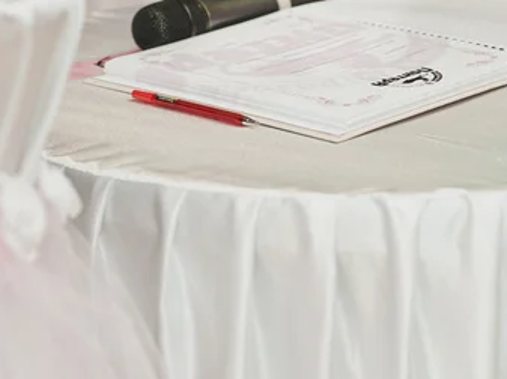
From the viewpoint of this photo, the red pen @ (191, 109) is 167.9cm away.
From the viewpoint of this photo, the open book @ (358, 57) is 178.1cm away.
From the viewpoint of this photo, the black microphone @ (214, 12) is 188.5cm away.
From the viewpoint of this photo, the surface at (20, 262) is 129.1cm away.
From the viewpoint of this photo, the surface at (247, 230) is 150.0cm away.
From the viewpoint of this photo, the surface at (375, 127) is 161.7cm away.
